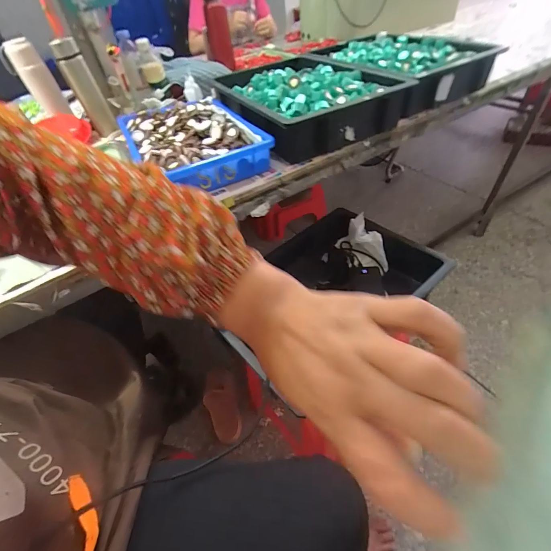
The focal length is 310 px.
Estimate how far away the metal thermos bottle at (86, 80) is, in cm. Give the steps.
Edges: (58, 39), (110, 134)
Real size ≈ 26.6 cm
Size in pixels = √((110 - 58)² + (134 - 39)²) = 108 px
Distance = focal length × real size / size in pixels = 310 × 26.6 / 108 = 76.4 cm
